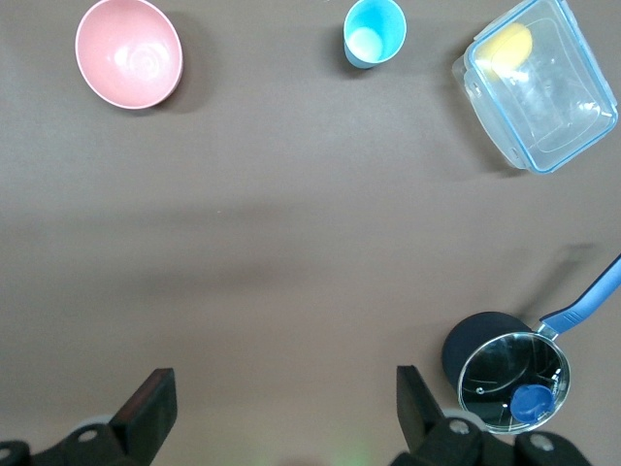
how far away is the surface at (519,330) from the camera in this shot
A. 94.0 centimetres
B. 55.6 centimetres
B
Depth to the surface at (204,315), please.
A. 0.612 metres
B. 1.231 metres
A
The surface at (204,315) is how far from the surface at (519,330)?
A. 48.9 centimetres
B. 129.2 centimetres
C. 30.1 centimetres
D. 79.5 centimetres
A
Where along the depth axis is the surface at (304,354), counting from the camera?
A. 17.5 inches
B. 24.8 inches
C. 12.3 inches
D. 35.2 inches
B
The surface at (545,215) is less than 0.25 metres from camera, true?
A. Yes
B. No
B
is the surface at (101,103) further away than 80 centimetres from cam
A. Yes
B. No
B
